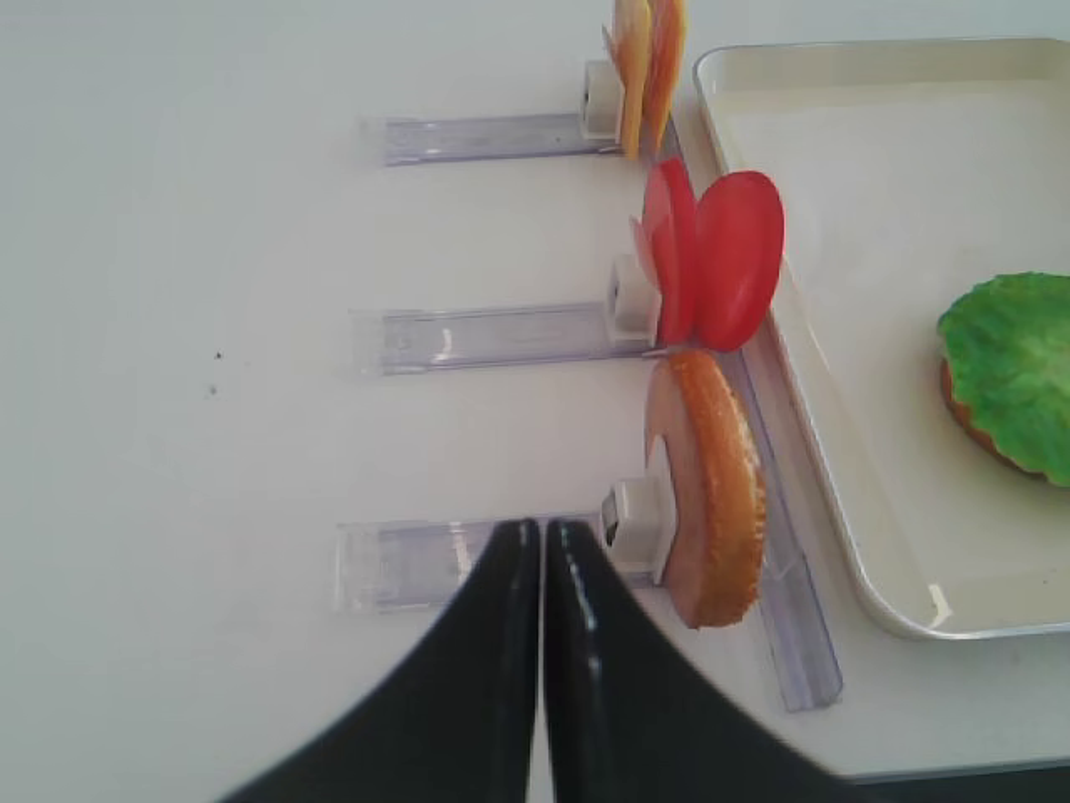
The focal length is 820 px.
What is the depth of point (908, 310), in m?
0.410
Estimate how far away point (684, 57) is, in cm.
53.3
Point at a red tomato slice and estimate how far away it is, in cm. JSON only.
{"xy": [741, 213], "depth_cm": 34.2}
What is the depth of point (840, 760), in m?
0.292
